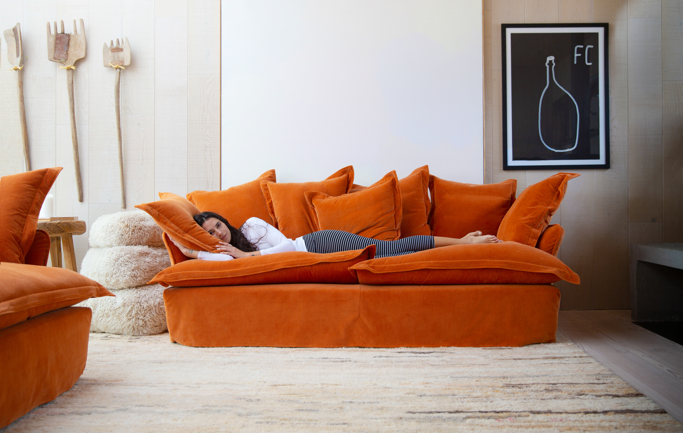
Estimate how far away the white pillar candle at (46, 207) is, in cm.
253.9
